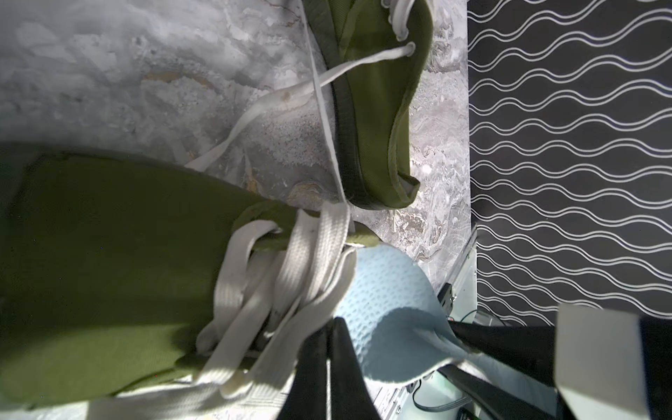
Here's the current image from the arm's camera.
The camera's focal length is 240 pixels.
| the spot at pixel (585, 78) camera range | 38 cm |
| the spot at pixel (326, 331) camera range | 8 cm |
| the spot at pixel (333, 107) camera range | 21 cm |
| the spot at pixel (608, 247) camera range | 45 cm |
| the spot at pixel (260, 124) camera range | 17 cm |
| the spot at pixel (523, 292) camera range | 59 cm |
